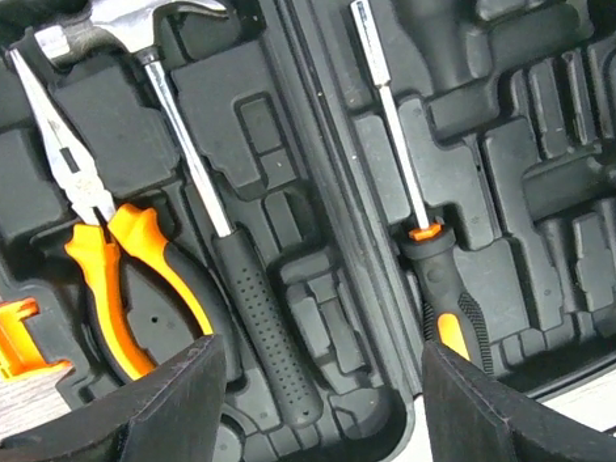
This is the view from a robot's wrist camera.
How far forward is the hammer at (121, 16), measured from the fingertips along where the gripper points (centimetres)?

about 12.8 centimetres

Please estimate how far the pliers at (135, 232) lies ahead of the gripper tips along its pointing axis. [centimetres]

about 7.5 centimetres

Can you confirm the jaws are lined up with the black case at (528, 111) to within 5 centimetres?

no

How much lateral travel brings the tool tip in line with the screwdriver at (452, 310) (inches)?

right by 2.4 inches

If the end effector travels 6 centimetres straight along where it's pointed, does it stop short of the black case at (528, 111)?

yes

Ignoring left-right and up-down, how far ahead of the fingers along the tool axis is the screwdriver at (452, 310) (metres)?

about 0.069 metres

